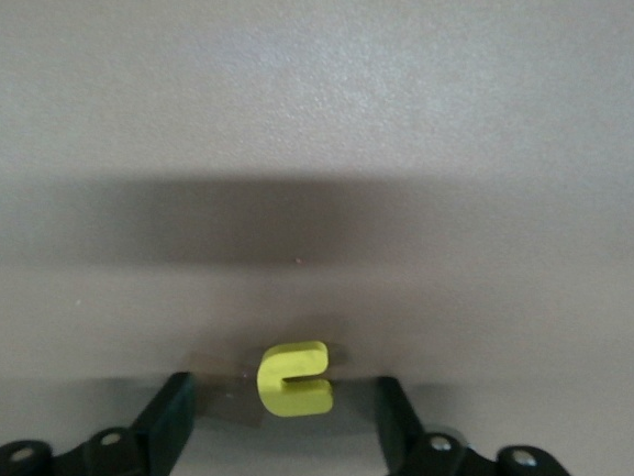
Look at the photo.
What's the range from the camera to the spot at pixel 514,58?
around 129 mm
depth from camera for the spot at pixel 468,46
around 129 mm
How far back from the lens is the spot at pixel 253,358?
around 148 mm
